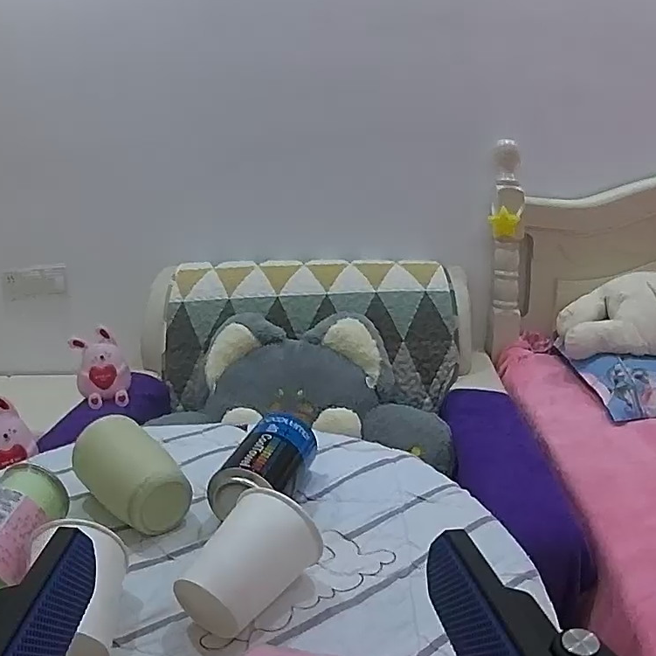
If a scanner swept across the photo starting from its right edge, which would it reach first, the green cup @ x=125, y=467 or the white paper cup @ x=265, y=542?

the white paper cup

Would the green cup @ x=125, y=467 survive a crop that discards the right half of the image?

yes

